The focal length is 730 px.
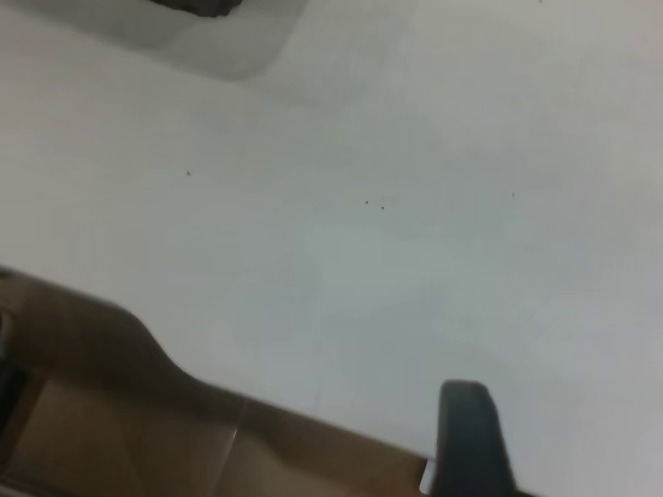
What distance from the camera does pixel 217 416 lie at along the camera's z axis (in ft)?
4.271

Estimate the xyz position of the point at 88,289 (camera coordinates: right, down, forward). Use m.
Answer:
(-0.137, 0.023, 0.415)

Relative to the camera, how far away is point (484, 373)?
405 mm

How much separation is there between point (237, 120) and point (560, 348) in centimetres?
23.1

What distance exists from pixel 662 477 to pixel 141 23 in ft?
1.318

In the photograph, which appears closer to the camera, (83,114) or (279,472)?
(83,114)

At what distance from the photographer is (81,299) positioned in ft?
1.364

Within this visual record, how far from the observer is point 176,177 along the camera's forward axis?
0.435 m

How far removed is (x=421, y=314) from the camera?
0.414 metres

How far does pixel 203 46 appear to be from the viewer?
460mm

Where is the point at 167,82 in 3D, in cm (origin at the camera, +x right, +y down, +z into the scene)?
(-10.0, -10.2, 45.2)

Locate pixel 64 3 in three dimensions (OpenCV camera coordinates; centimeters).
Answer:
(-16.8, -15.5, 46.6)

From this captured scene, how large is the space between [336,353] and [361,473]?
93.2 cm

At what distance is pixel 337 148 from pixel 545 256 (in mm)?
138

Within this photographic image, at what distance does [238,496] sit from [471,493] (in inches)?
49.46

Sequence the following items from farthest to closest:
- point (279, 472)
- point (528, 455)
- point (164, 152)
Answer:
point (279, 472)
point (164, 152)
point (528, 455)

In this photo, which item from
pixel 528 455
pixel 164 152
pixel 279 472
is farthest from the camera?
pixel 279 472

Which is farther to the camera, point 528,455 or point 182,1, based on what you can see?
point 182,1

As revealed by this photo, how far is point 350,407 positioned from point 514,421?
89 mm

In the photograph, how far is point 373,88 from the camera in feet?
1.489

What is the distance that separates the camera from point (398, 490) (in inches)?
49.90

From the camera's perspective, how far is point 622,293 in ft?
1.377

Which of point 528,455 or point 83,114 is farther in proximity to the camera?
point 83,114
